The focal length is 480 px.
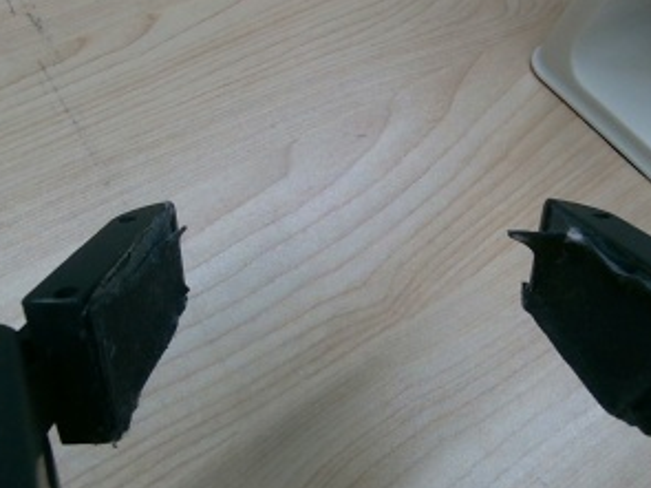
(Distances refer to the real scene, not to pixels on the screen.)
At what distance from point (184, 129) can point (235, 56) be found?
0.046 meters

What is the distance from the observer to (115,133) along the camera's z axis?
190 mm

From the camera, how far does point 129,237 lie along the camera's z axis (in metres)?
0.088

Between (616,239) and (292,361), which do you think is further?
(292,361)

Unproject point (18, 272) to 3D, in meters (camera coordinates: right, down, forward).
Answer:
(-0.104, 0.010, 0.160)

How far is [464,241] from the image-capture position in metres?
0.182

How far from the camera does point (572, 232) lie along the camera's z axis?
0.301 feet

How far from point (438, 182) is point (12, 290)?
159 mm

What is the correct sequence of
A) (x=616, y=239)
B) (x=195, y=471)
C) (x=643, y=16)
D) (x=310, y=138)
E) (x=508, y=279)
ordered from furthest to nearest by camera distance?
(x=643, y=16)
(x=310, y=138)
(x=508, y=279)
(x=195, y=471)
(x=616, y=239)

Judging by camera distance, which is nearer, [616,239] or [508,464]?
[616,239]

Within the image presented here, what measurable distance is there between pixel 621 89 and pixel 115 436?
0.235 metres

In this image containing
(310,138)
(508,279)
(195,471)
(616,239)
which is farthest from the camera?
(310,138)

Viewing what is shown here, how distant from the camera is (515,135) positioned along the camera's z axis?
8.20 inches

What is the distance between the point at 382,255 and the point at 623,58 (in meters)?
0.152

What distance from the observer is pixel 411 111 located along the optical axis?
0.209 m

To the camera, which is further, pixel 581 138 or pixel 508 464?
pixel 581 138

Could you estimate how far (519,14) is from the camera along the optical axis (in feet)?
0.808

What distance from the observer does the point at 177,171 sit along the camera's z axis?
18.5 centimetres

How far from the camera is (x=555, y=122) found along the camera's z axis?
21.4 cm

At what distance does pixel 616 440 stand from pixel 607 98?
0.142 metres

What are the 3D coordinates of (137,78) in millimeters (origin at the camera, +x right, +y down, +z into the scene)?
(-80, -71, 203)

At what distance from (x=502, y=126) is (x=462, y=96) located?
2.3 centimetres

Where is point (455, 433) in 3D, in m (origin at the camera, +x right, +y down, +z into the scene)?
(0.041, 0.060, 0.150)
